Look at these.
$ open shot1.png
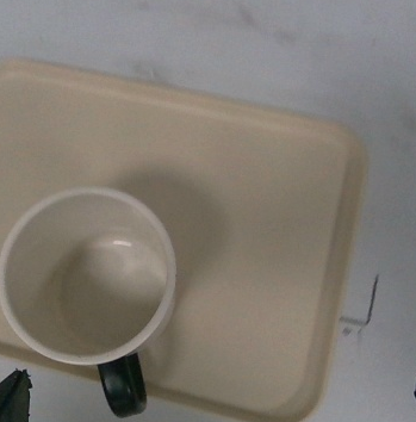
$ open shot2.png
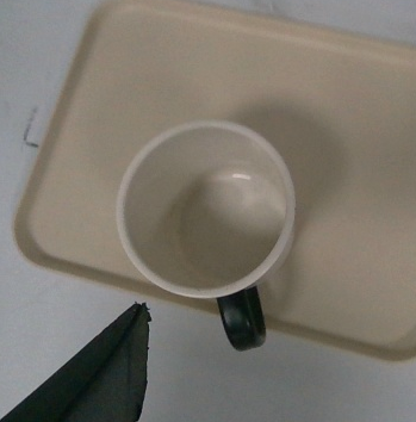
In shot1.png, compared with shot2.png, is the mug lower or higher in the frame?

Lower

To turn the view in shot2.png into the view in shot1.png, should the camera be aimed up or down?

Up

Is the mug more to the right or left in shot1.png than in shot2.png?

Left

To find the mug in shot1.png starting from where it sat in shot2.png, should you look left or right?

Left

